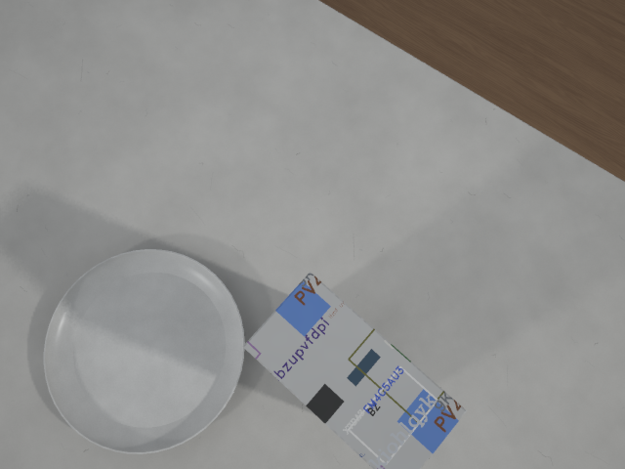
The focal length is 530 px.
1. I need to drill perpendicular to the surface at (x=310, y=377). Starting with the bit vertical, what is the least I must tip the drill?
0°
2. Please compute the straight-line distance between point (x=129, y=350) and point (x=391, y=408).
261 mm
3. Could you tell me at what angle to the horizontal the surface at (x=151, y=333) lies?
0°
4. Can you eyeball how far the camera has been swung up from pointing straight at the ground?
12°
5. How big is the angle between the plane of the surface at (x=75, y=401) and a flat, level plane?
26°
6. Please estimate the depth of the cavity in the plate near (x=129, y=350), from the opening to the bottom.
14 mm
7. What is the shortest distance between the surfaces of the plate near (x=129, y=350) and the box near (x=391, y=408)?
19 mm
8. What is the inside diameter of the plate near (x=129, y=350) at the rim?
155 mm
